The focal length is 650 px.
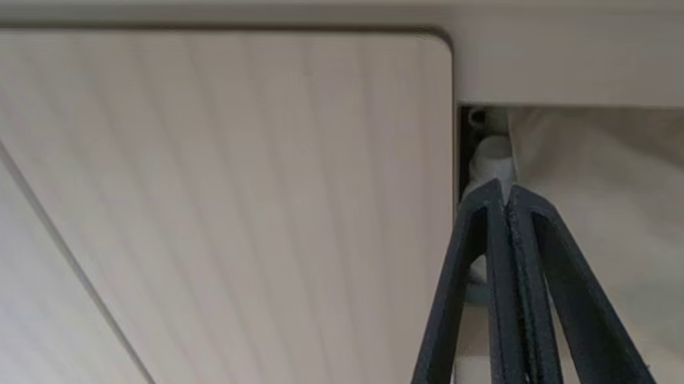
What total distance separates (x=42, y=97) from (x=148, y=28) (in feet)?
0.41

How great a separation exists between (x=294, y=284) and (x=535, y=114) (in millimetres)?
363

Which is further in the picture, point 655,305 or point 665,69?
point 655,305

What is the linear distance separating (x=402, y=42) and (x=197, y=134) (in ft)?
0.68

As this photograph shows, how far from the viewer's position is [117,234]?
706 millimetres

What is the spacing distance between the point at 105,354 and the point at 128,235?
0.825 feet

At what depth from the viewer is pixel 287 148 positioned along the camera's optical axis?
1.935 ft

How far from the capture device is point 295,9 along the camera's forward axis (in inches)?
19.88

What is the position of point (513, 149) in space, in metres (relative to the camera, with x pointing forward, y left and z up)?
(0.805, -0.216, 0.054)

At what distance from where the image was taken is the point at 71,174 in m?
0.66

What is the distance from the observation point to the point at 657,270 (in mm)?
747

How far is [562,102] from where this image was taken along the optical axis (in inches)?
20.69

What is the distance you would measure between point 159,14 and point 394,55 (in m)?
0.18

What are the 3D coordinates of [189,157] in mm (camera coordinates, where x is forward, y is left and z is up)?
(617, 133, 30)

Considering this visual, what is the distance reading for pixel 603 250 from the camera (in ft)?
2.47

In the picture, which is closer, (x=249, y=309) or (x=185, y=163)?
(x=185, y=163)

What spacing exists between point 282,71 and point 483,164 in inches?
14.21

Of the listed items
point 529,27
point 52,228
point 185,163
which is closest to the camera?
point 529,27

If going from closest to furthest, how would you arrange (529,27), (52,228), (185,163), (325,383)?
(529,27)
(185,163)
(52,228)
(325,383)

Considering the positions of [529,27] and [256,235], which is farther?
[256,235]

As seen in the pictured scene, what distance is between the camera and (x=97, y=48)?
0.55 meters

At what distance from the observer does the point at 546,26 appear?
1.569 ft

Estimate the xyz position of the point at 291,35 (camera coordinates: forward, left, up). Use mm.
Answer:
(513, 35, 117)
